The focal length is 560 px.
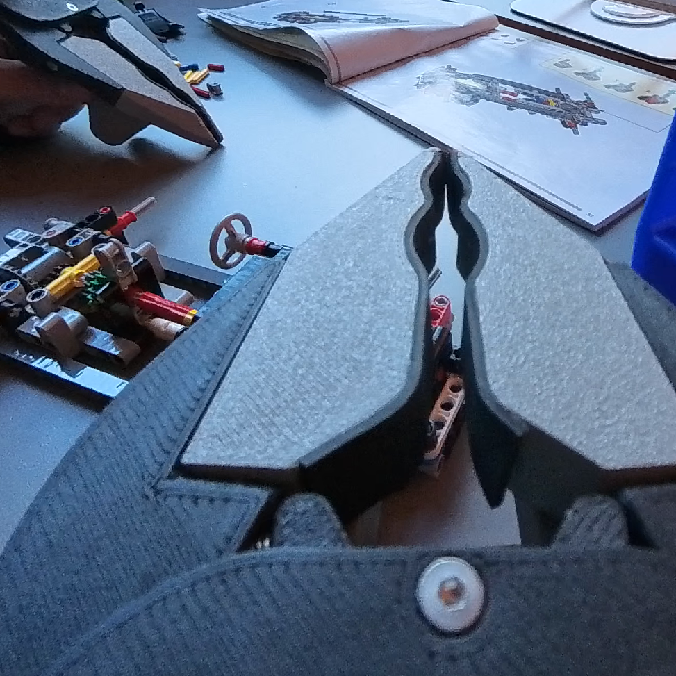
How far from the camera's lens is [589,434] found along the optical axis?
68 mm

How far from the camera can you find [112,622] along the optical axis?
0.195 feet

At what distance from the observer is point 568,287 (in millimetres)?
85

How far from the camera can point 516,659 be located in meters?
0.05

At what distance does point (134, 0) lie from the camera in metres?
0.66

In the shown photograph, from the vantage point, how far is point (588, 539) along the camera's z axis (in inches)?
2.33

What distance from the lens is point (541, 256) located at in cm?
9.1

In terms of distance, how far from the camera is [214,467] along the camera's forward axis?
0.240ft

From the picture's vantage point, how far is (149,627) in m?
0.06
